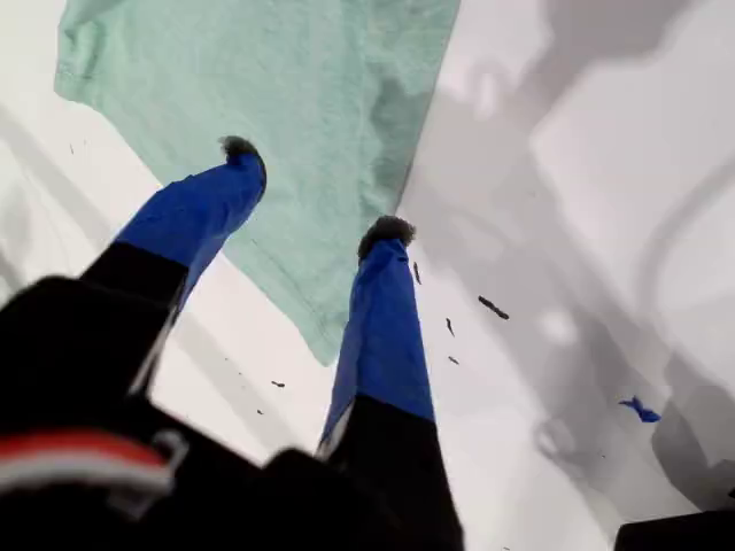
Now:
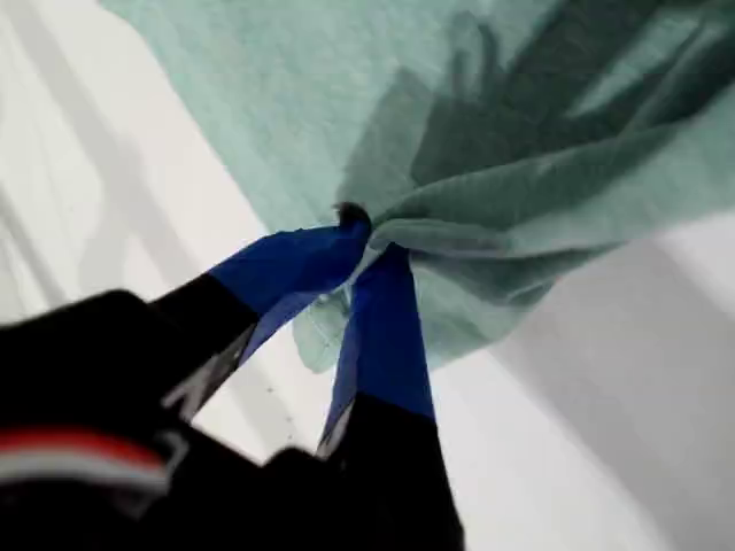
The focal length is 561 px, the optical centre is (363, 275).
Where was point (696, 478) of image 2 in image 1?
[427, 248]
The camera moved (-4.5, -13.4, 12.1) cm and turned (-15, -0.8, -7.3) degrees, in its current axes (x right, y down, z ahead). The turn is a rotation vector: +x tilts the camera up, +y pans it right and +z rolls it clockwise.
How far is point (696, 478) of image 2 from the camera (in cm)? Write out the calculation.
In image 1: (427, 248)
Lens distortion: small
Corrected for the turn = (427, 248) rotated by (15, 0.8, 7.3) degrees = (451, 105)
Shift in y = 105 - 478 = -373 px
Pixels from centre = 105 - 275 = -170 px
Depth = (focal length · move down - pixels from centre · move ahead) / shift = (561 · (-13.4) - (-170) · 12.1) / (-373) = (-7517.4 - (-2057)) / (-373) = -5460.4 / (-373) = 14.6 cm
